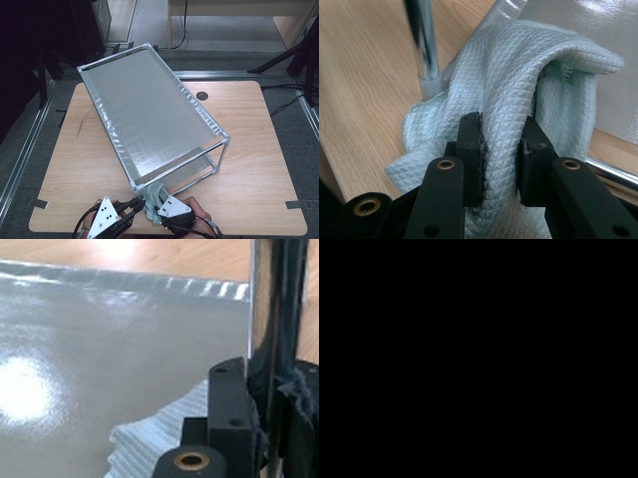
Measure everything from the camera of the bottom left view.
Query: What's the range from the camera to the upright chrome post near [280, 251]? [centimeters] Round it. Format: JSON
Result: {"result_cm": 8}
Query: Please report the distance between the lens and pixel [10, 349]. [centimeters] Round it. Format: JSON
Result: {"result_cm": 32}
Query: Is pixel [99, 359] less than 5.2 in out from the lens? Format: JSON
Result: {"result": false}
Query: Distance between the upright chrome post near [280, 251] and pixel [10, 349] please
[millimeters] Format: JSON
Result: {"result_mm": 268}
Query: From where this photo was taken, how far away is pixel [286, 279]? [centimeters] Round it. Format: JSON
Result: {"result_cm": 8}
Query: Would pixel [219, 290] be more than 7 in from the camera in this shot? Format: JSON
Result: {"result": true}
